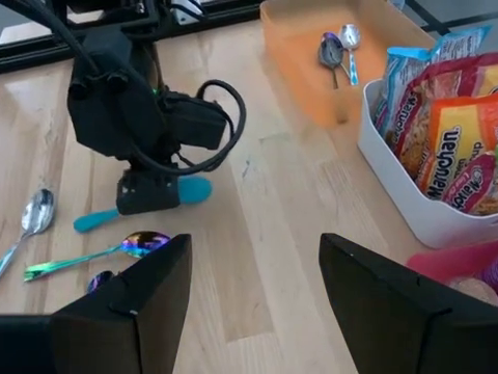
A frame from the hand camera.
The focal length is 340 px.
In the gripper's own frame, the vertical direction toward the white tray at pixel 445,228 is down.
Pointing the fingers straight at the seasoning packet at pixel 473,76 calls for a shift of 23.1 cm right and 4.6 cm up.
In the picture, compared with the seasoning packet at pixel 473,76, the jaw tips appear lower.
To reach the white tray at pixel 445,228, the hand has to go right.
